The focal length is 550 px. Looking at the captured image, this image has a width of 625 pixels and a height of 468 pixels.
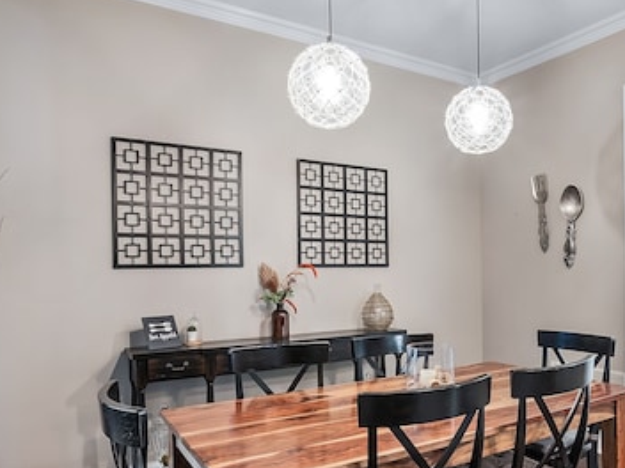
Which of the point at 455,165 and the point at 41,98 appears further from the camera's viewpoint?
the point at 455,165

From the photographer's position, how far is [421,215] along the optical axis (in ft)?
14.8

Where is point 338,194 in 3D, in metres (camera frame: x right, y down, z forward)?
(0.21, -0.29, 4.14)

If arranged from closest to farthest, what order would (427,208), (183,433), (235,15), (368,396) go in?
(368,396) → (183,433) → (235,15) → (427,208)

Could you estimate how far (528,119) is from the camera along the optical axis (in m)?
4.29

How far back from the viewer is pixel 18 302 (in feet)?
10.6

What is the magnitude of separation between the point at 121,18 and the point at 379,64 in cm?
184

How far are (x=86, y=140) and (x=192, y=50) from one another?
876 millimetres

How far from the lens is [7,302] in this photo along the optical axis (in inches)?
126

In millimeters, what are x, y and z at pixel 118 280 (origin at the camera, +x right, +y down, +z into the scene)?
(-1104, 281, 3434)

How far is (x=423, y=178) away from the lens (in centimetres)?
455

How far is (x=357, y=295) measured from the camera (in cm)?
419

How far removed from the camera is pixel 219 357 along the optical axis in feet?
10.7

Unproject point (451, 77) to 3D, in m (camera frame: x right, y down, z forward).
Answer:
(1.22, -1.35, 4.69)

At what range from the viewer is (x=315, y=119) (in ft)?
8.00

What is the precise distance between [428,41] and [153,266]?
2.53 metres

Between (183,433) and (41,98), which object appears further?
(41,98)

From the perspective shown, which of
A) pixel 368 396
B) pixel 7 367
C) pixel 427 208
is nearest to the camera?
pixel 368 396

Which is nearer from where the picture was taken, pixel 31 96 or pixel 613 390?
pixel 613 390

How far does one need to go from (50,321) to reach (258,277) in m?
1.20

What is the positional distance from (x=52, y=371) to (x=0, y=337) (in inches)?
12.0

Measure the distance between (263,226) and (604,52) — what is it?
2693 mm

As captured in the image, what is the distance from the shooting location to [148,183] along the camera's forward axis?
3.53m
